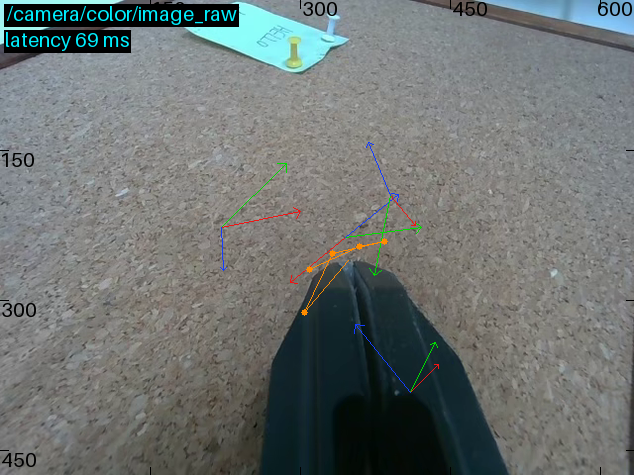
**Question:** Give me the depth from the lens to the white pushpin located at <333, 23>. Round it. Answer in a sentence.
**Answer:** The picture puts the white pushpin located at <333, 23> at a depth of 21 centimeters.

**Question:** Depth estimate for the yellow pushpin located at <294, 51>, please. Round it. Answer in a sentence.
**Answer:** The yellow pushpin located at <294, 51> is at a depth of 19 centimeters.

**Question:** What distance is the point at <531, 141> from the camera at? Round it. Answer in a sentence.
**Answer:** Seen from the camera, the point at <531, 141> lies at a depth of 15 centimeters.

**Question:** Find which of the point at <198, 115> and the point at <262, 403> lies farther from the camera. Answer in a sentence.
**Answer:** Looking at the point at <198, 115> and the point at <262, 403>, the one further back is the point at <198, 115>.

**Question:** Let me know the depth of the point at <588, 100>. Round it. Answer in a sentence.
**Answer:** Measured from the camera, the point at <588, 100> is 18 centimeters away.

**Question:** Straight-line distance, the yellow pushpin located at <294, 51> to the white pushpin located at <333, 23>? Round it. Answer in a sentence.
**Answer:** The yellow pushpin located at <294, 51> and the white pushpin located at <333, 23> are 4 centimeters apart.

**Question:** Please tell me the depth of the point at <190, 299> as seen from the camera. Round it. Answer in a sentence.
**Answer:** The point at <190, 299> lies at roughly 10 centimeters from the camera.

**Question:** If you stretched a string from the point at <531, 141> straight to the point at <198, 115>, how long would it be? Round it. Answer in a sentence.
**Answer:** The vector from the point at <531, 141> to the point at <198, 115> has a length of 13 centimeters.

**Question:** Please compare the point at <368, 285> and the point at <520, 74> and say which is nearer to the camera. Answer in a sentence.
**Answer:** From the camera's viewpoint, the closer of the point at <368, 285> and the point at <520, 74> is the point at <368, 285>.

